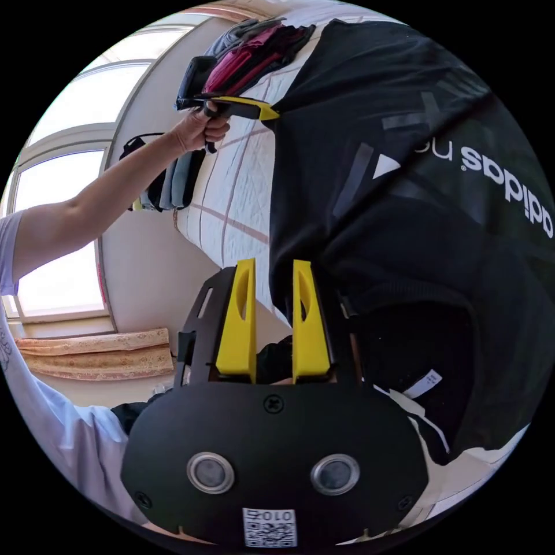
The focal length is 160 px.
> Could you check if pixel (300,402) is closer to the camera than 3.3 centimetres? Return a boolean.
False
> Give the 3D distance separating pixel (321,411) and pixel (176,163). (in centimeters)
Approx. 84.8 centimetres
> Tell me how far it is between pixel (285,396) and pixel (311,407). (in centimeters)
Approx. 0.9 centimetres
